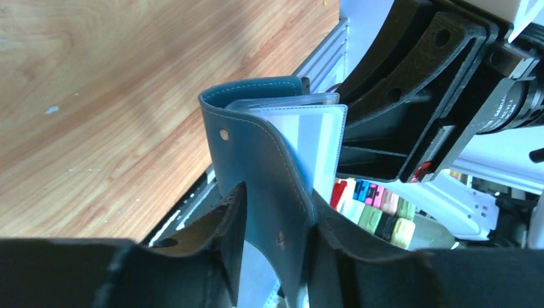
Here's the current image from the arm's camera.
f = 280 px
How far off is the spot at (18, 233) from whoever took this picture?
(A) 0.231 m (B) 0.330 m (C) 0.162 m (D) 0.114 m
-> (C) 0.162 m
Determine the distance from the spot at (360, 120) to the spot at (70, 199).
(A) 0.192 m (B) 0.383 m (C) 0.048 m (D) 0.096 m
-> (A) 0.192 m
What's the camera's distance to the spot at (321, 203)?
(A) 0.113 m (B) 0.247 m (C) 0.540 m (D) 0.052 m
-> (A) 0.113 m
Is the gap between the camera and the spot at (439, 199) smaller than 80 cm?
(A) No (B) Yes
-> (B) Yes
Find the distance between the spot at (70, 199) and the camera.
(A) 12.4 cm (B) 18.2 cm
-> (B) 18.2 cm
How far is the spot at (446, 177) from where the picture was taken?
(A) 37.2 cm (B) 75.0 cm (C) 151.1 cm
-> (A) 37.2 cm
